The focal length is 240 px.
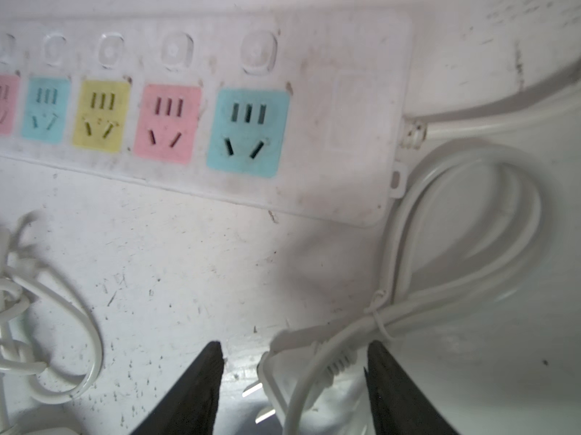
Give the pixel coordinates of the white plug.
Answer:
(301,363)

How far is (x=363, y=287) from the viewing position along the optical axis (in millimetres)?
119

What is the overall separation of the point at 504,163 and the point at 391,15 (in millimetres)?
75

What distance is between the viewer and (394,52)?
90mm

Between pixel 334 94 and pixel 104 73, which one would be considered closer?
pixel 334 94

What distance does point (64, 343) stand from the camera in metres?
0.173

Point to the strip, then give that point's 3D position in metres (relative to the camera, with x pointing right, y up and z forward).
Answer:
(211, 180), at (-0.035, 0.015, 0.110)

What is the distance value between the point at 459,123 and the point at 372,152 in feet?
0.155

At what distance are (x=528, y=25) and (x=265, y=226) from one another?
14.5cm

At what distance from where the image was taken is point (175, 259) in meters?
0.149

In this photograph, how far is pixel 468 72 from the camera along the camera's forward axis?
0.108m

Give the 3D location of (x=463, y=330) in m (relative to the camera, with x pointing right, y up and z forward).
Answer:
(0.076, -0.047, 0.107)

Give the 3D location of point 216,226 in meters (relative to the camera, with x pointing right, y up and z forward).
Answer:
(-0.043, -0.005, 0.142)

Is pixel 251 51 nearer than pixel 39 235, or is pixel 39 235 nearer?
pixel 251 51

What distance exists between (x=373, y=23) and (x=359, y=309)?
0.115 m

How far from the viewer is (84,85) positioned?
0.432 feet

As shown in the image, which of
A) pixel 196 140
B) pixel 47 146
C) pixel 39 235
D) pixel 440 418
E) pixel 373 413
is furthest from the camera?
pixel 39 235

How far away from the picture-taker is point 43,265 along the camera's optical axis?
0.180m

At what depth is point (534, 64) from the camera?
10.1 centimetres
